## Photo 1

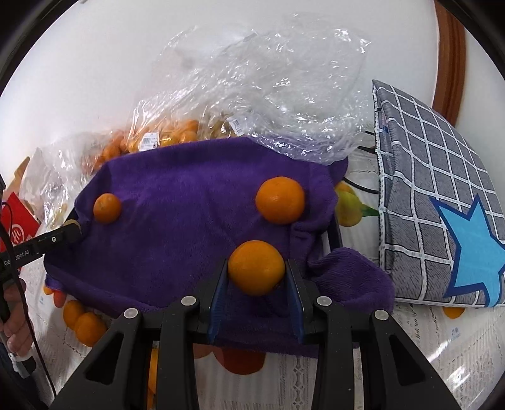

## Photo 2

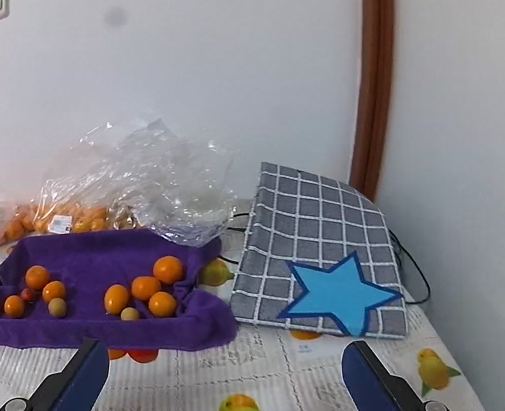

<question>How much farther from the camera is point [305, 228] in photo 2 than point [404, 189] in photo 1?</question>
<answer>0.342 m.</answer>
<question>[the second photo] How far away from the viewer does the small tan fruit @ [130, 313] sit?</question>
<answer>Roughly 0.343 m.</answer>
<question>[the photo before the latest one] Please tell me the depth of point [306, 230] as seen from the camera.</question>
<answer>Roughly 0.151 m.</answer>
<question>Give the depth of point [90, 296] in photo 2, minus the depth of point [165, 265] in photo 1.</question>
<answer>0.227 m.</answer>
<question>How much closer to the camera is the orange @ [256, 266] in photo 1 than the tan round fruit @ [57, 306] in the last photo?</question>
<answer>0.232 m.</answer>
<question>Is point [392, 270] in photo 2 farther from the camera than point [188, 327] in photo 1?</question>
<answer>Yes.</answer>
